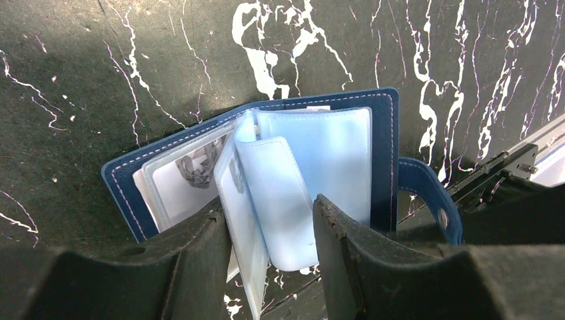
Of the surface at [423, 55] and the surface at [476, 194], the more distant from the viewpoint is the surface at [476, 194].
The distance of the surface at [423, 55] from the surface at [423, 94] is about 3 cm.
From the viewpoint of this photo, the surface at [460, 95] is 27 cm away.
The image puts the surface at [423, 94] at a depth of 24 cm.
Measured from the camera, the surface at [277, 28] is 16 cm away.
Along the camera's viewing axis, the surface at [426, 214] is 31 cm out.
